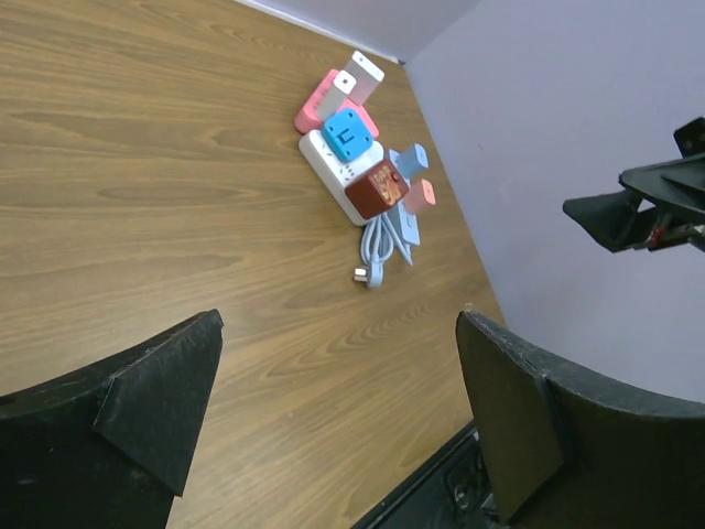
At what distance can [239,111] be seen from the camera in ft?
1.807

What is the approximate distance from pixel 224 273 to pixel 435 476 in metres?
0.385

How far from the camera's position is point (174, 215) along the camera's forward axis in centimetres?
43.7

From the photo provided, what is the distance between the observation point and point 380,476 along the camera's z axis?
0.511m

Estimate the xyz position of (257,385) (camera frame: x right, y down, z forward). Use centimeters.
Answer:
(-10.0, 11.7, 43.9)

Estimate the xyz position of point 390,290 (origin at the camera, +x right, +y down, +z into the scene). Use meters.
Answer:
(0.052, 0.029, 0.646)

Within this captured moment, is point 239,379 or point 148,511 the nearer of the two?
point 148,511

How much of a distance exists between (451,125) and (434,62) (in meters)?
0.145

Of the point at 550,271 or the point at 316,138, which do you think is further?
the point at 550,271

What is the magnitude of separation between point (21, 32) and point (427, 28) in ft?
2.379

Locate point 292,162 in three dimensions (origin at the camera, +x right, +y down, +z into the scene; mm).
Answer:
(-86, -147, 588)

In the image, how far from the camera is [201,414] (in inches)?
5.16

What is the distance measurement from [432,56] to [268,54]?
0.453 metres

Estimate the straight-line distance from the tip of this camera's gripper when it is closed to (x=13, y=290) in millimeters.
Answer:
306

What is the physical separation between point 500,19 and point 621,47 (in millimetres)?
233

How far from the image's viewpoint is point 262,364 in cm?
45.1

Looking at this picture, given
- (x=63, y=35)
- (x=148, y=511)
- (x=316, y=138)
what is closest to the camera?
(x=148, y=511)

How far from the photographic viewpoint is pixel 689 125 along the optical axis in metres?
0.455

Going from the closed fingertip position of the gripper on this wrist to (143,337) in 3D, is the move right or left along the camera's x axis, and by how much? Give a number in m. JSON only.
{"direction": "left", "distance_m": 0.180}

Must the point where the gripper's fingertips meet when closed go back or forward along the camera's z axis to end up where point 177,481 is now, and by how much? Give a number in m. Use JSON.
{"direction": "back", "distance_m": 0.035}

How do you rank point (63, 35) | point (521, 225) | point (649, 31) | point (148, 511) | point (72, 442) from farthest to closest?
point (521, 225) > point (649, 31) > point (63, 35) > point (148, 511) > point (72, 442)

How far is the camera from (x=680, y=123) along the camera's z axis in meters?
0.682

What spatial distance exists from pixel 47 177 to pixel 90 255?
2.95 inches

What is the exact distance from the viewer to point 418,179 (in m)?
0.821

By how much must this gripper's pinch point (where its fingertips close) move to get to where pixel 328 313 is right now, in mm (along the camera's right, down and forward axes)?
(-28, 37, 393)

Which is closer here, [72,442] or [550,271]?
[72,442]

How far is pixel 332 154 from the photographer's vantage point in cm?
59.9
